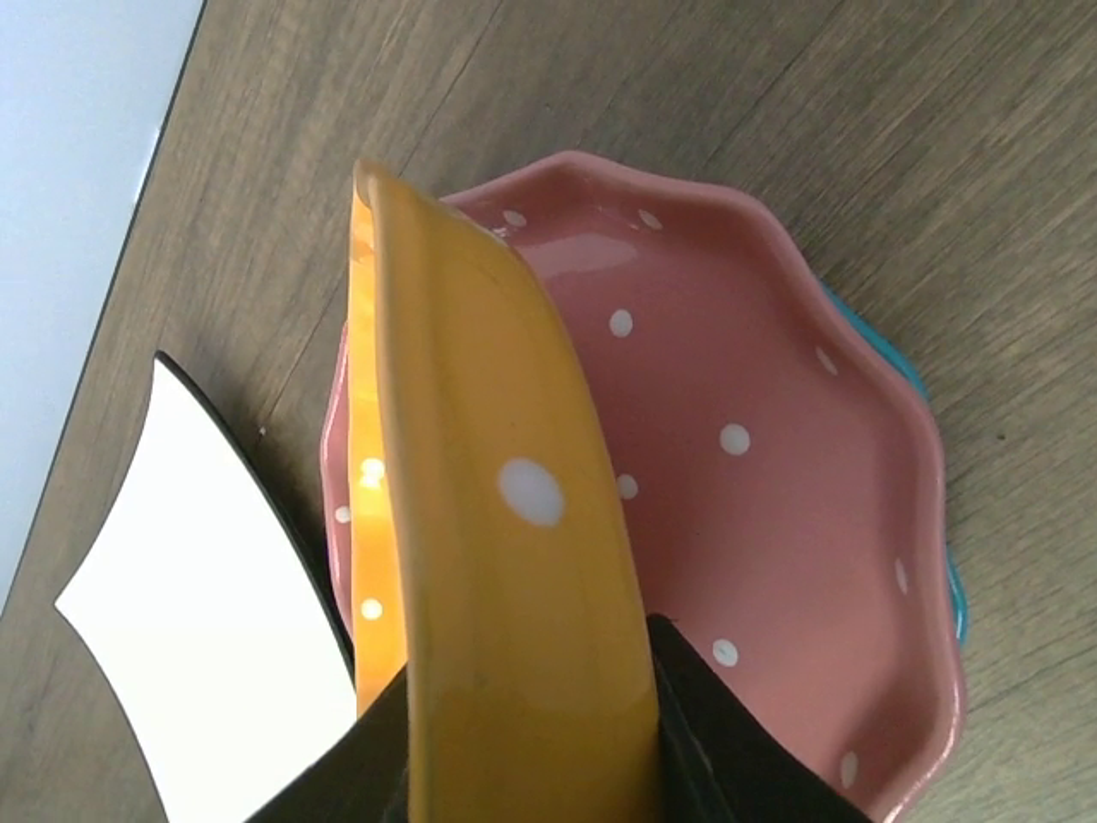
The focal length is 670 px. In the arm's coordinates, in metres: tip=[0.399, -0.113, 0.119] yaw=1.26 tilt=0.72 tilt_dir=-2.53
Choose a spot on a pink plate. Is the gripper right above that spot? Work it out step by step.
Pink plate: pixel (779, 462)
Spot straight below the gripper: (731, 557)
Offset right in the image ≈ 0.010 m
Offset up in the image ≈ 0.022 m
Image right, in the arm's axes = (cos(yaw), sin(yaw)) = (cos(1.26), sin(1.26)) = (0.306, 0.952)
Image up, in the arm's axes = (-sin(yaw), cos(yaw)) = (-0.952, 0.306)
Move = offset right * image right + offset up * image up = 0.010 * (0.306, 0.952) + 0.022 * (-0.952, 0.306) = (-0.018, 0.016) m
Goal = tip + move = (0.399, -0.113) + (-0.018, 0.016) = (0.381, -0.097) m
Distance to move = sqrt((-0.018)^2 + 0.016^2) = 0.024 m
Lined up (within 0.02 m)? 0.024 >= 0.02, so no
